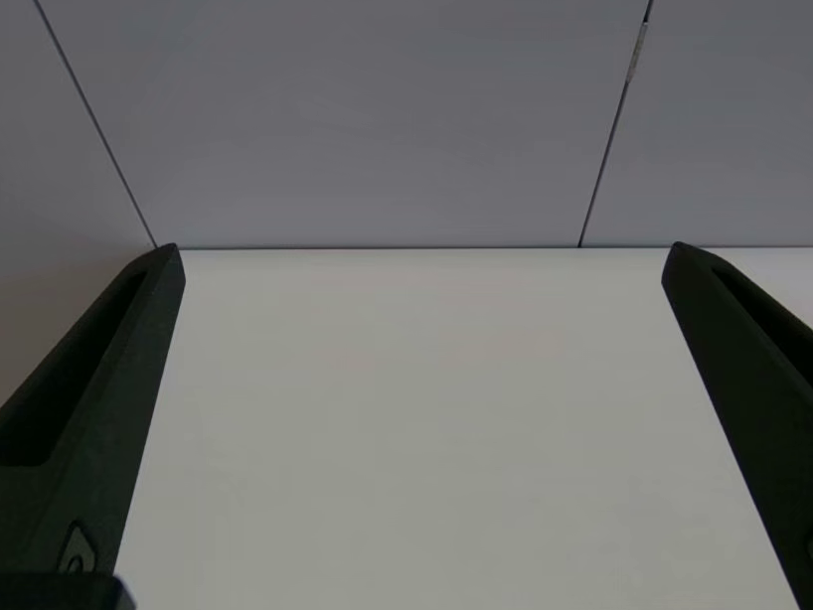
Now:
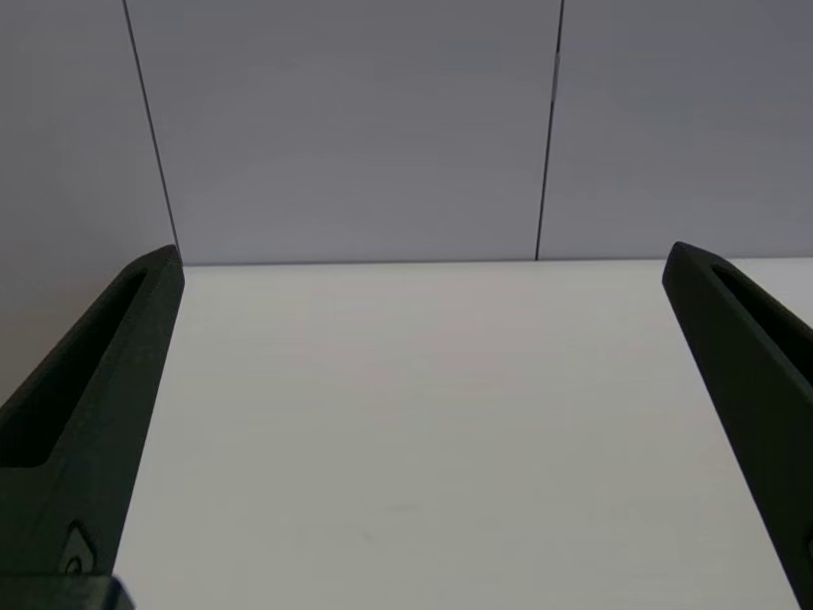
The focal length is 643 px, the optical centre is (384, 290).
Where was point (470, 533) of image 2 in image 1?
out of view
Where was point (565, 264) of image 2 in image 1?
[612, 253]
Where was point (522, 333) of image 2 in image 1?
[558, 375]
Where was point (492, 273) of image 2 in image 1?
[525, 268]
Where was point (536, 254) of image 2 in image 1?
[579, 241]
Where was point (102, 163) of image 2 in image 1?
[39, 147]
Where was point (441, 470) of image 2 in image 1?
[462, 596]
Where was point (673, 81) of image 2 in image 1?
[798, 63]
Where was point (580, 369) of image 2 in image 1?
[623, 437]
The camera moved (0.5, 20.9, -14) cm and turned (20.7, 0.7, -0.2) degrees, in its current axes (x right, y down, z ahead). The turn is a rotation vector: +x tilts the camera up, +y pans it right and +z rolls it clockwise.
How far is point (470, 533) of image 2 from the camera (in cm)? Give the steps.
Match in image 1: out of view, so can't triangulate
Depth ~ 41.8 cm
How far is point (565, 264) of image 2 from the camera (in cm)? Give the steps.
Match in image 1: (612, 253)
Lens distortion: small
Without the rotation = (612, 253) rotated by (-20.7, -0.7, 0.2) degrees = (613, 492)
Shift in y = 492 - 264 = 228 px
Pixels from centre = 492 - 290 = 202 px
Depth = (focal length * move down - pixels from centre * move ahead) / shift = (643 * 20.9 - 202 * (-14)) / 228 = (13438.7 - (-2828)) / 228 = 16266.7 / 228 = 71.3 cm
